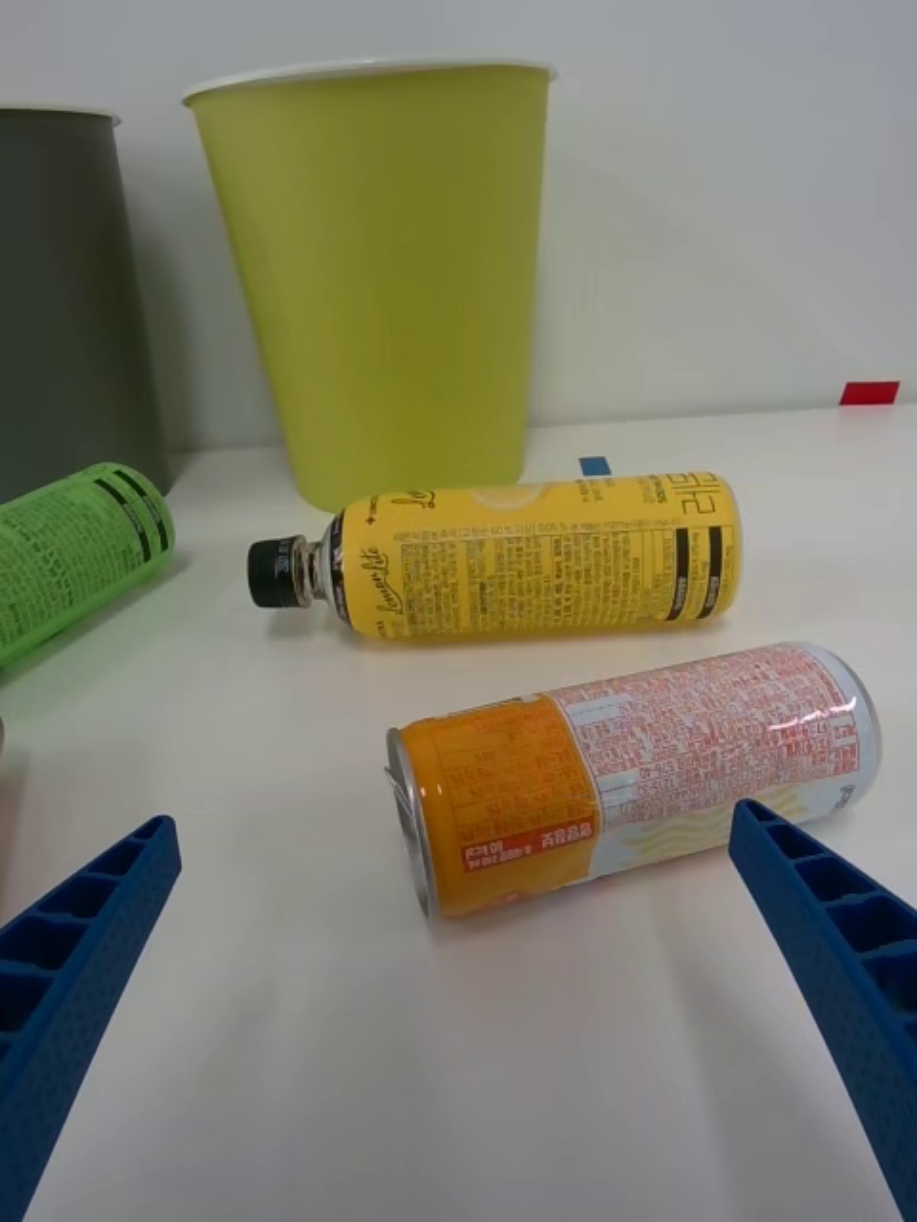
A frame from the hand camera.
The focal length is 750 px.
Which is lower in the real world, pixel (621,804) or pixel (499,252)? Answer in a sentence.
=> Pixel (621,804) is lower.
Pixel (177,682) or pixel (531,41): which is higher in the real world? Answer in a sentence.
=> Pixel (531,41) is higher.
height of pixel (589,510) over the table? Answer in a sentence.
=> Its height is 2.4 inches.
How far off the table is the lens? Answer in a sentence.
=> The camera is at 7.2 inches.
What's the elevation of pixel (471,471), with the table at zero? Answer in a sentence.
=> Its height is 0.8 inches.
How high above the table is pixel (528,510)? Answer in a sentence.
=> Its height is 2.4 inches.
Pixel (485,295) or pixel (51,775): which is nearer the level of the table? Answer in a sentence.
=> It's pixel (51,775).
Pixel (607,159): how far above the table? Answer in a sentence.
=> Its height is 7.3 inches.
